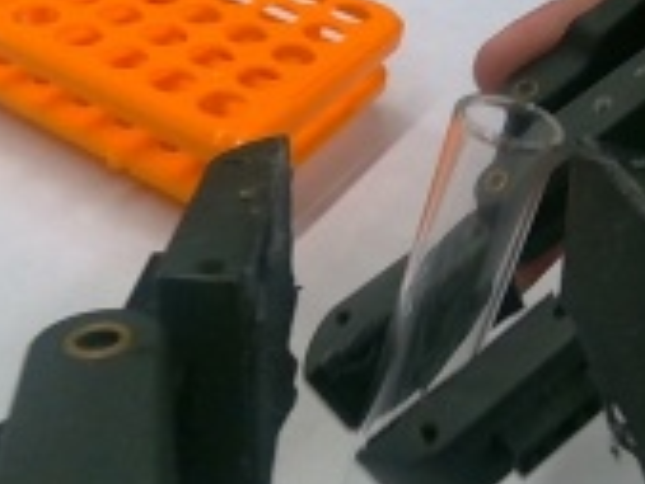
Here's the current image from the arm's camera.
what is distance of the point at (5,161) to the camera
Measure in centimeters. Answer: Approximately 32.5 cm.
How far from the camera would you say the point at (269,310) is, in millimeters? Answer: Approximately 83 mm.
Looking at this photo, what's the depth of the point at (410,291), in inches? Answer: Approximately 4.7 in.
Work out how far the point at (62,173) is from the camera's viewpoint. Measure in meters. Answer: Approximately 0.324 m.
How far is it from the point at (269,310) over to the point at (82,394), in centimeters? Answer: Approximately 2.2 cm.
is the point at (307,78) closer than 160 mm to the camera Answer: No.
